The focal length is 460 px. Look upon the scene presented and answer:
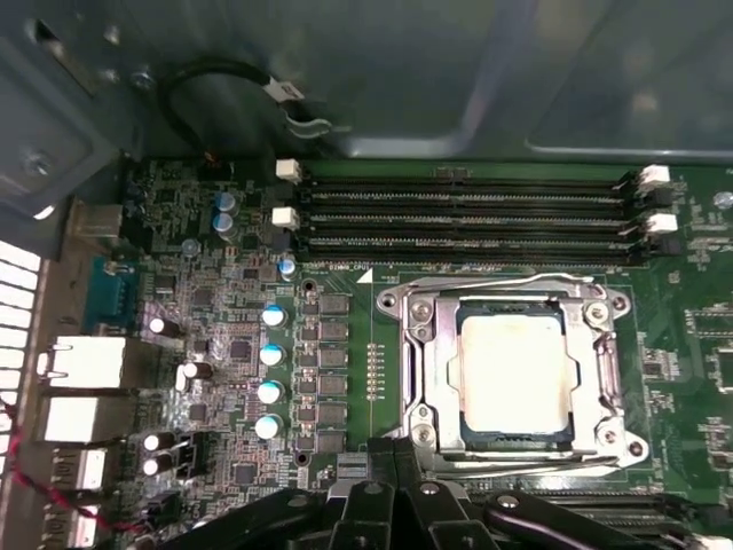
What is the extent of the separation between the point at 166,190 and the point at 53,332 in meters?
0.07

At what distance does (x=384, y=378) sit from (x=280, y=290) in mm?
54

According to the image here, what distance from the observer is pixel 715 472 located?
170mm

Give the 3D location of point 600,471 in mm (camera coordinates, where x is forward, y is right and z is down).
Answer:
(168, 88, 71)

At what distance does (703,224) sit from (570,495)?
5.03 inches

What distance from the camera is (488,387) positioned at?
0.17m

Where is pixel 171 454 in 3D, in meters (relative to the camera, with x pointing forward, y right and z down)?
(0.164, -0.070, 0.063)

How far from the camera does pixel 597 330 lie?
17.7 centimetres

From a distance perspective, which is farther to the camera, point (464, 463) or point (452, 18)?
point (464, 463)

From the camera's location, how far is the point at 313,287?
0.605 feet

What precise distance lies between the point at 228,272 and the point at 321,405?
0.07 meters

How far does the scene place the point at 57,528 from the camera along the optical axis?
14.9 centimetres

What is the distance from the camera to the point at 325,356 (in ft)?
0.57

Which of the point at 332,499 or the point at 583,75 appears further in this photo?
the point at 583,75

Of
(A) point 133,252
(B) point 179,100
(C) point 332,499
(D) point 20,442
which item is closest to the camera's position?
(C) point 332,499

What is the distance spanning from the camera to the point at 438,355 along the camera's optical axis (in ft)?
0.57

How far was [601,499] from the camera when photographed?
165 mm

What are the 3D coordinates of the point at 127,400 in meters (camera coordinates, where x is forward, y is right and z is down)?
(0.166, -0.087, 0.044)

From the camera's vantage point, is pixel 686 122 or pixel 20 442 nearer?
pixel 20 442

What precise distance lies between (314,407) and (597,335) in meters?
0.11

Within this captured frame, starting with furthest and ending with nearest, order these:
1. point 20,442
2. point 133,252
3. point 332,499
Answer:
point 133,252 > point 20,442 > point 332,499

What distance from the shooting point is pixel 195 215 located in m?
0.19

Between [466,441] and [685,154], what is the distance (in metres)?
0.15
